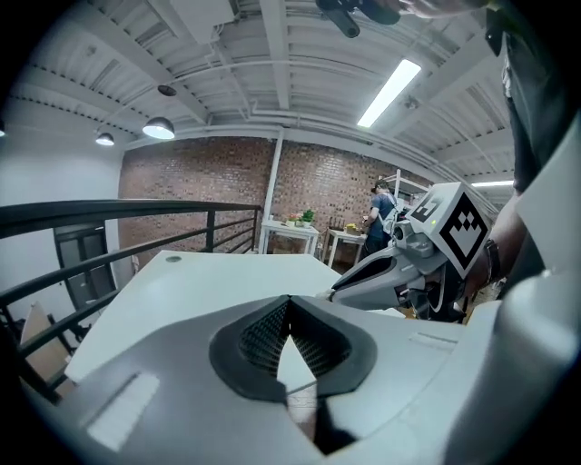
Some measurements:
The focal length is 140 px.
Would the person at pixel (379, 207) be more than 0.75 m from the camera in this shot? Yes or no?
Yes
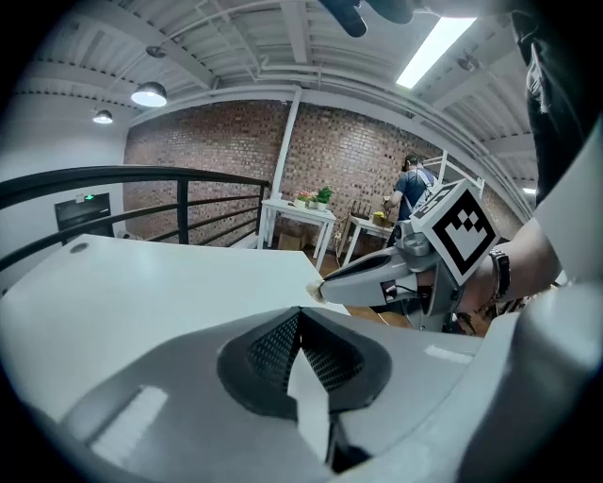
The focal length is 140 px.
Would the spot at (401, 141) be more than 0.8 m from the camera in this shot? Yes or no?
Yes
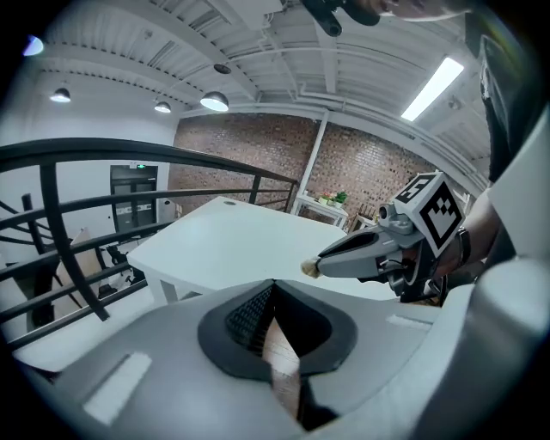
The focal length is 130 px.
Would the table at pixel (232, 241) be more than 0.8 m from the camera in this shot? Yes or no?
No
